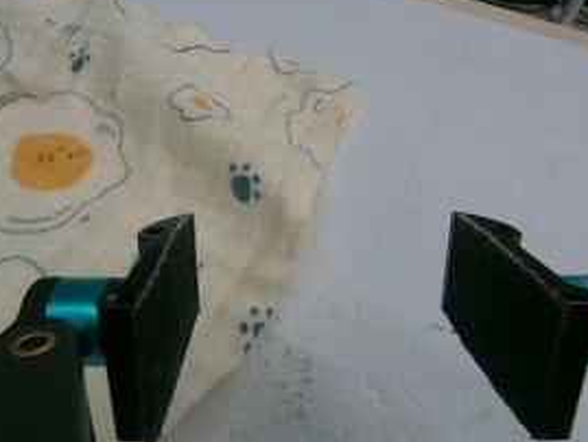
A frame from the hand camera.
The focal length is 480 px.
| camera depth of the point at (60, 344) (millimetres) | 62 |
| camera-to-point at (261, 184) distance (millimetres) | 190 |
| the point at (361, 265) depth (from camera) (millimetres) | 181 |
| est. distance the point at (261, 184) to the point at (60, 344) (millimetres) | 132 |
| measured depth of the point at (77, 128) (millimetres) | 215 |
